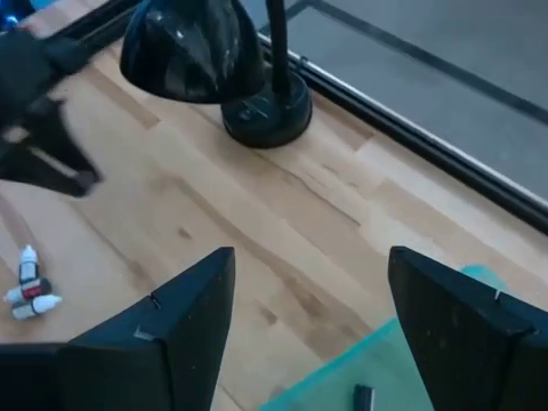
The approach-axis offset between the TCP and the white-capped vial seen at (x=43, y=303) is 9.6 in.
Aligning the TCP with the white-capped vial seen at (x=43, y=303) requires a shift to the left.
